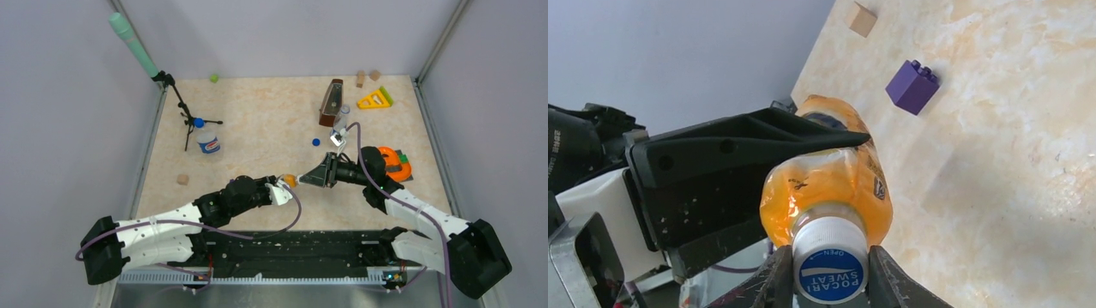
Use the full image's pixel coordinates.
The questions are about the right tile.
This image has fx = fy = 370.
- What's the camera's distance to the purple brick located at x=912, y=86?
A. 8.4 inches
B. 14.5 inches
- B.
- would the purple brick located at x=912, y=86 be more than 4 inches across
A. Yes
B. No
- B.
